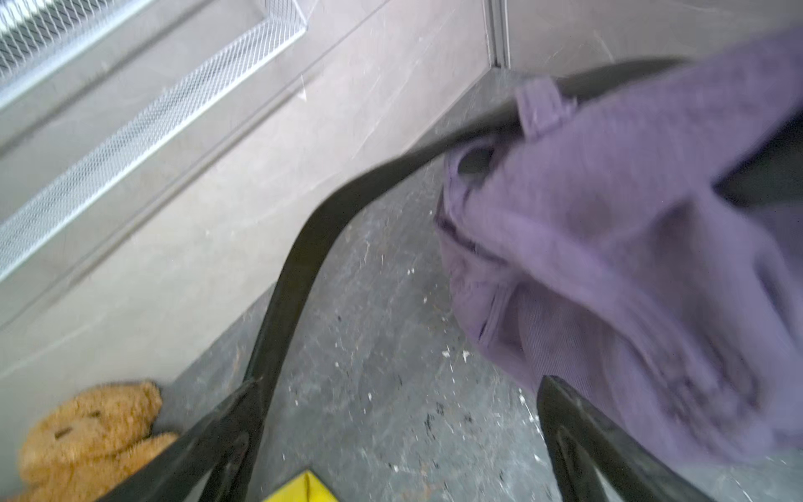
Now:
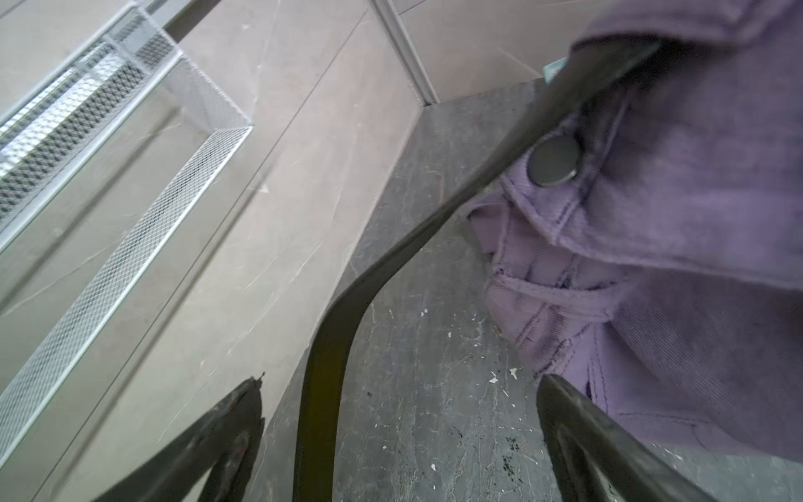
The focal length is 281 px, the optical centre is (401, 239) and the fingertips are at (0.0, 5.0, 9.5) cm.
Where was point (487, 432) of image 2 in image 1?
[423, 391]
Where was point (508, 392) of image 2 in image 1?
[454, 368]
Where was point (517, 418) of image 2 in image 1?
[452, 391]
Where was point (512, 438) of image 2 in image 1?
[441, 404]
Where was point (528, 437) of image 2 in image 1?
[455, 410]
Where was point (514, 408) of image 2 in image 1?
[453, 383]
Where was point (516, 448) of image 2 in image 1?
[441, 413]
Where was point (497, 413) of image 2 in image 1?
[438, 380]
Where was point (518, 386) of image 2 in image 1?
[464, 368]
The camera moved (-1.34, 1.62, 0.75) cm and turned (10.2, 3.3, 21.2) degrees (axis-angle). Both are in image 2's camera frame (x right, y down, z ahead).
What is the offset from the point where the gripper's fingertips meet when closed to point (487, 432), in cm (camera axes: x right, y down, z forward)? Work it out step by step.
Match in image 1: (423, 391)
Lens distortion: small, but non-square pixels can throw off triangulation
Depth ≈ 30.3 cm
Right of the camera ≈ 9.4 cm
Down from the camera ≈ 19.6 cm
From the fingertips = (right, down, depth) − fingertips = (9.4, 19.6, 30.3) − (0.0, 5.0, 9.5) = (9.4, 14.6, 20.8) cm
Between the fingers? no
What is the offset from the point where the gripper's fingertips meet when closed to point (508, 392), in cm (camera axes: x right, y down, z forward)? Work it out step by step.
Match in image 1: (454, 368)
Lens distortion: small, but non-square pixels can throw off triangulation
Depth ≈ 31.0 cm
Right of the camera ≈ 11.9 cm
Down from the camera ≈ 15.8 cm
From the fingertips = (right, down, depth) − fingertips = (11.9, 15.8, 31.0) − (0.0, 5.0, 9.5) = (11.9, 10.8, 21.5) cm
Between the fingers? no
